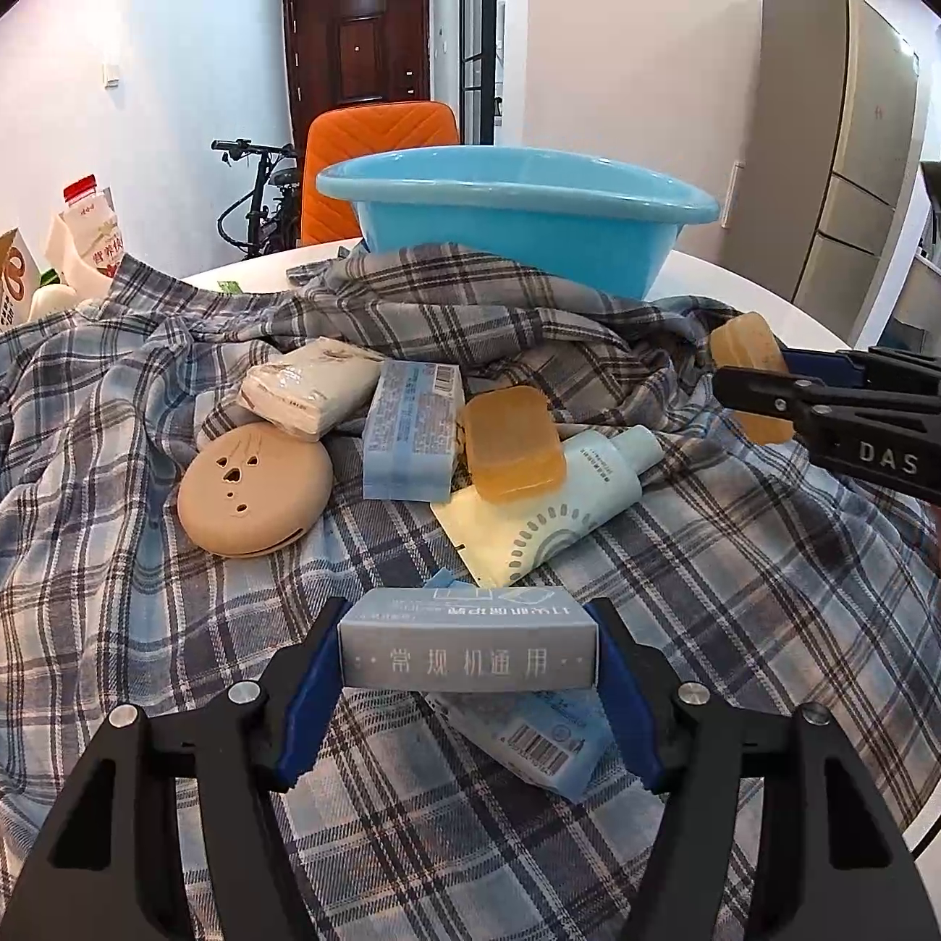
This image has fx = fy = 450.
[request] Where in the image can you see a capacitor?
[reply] I can't answer that: there isn't a capacitor in the photo.
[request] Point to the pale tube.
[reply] (547, 507)
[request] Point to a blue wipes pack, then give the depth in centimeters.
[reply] (529, 732), 12.5 cm
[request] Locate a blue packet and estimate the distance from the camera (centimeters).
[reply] (412, 427), 20.6 cm
